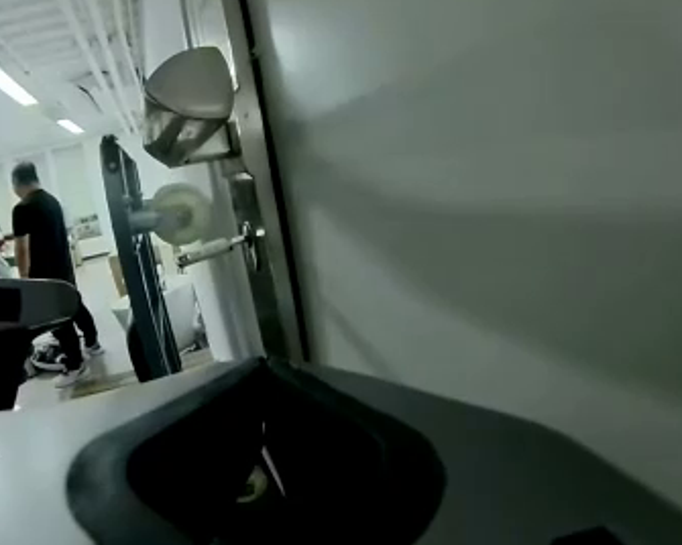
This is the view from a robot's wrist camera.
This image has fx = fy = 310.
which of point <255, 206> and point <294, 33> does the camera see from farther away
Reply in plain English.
Between point <255, 206> and point <294, 33>, the greater distance from the camera belongs to point <255, 206>.
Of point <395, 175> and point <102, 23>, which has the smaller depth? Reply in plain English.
Of point <395, 175> and point <102, 23>, the camera is closer to point <395, 175>.
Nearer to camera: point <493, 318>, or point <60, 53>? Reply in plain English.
In the depth comparison of point <493, 318> and point <60, 53>, the closer one is point <493, 318>.
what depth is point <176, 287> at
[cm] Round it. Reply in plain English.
Looking through the camera, point <176, 287> is about 206 cm away.
